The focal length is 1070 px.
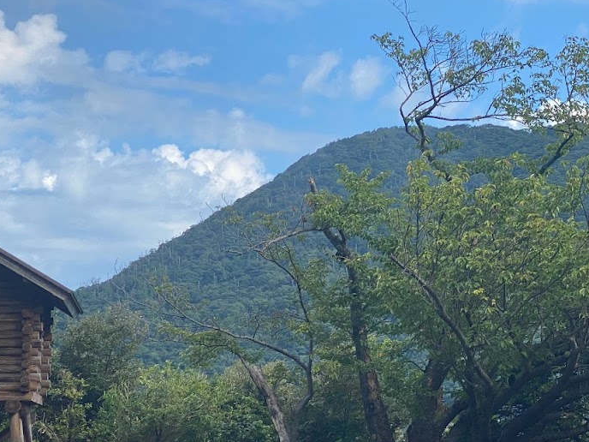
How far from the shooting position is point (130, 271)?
218 feet

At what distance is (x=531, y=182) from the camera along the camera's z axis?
63.2ft

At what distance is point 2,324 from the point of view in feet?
68.3

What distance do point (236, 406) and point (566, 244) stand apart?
37.0 ft

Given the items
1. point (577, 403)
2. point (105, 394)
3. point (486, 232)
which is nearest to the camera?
point (486, 232)

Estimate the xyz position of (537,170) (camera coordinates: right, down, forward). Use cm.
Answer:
(518, -106, 2298)

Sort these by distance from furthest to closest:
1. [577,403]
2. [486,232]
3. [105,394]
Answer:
[105,394] → [577,403] → [486,232]

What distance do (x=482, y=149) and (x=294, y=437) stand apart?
110ft

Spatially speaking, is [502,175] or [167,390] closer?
[502,175]

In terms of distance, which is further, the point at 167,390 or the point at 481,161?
the point at 167,390

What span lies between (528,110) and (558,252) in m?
6.92

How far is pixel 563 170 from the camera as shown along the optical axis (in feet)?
74.2

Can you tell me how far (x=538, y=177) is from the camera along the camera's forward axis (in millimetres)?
19260

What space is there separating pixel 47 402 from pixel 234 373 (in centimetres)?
523

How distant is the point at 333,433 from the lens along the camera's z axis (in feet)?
83.3

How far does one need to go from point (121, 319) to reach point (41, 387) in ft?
19.4

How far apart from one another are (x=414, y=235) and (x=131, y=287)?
141ft

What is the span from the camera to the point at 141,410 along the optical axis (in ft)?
83.7

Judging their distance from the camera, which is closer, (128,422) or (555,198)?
(555,198)

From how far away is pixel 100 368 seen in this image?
26.4 metres

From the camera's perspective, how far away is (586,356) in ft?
66.5

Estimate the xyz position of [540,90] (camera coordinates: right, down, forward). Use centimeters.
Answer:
(545, -288, 2394)

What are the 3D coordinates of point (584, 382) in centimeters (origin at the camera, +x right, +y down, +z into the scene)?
(558, 311, 2051)
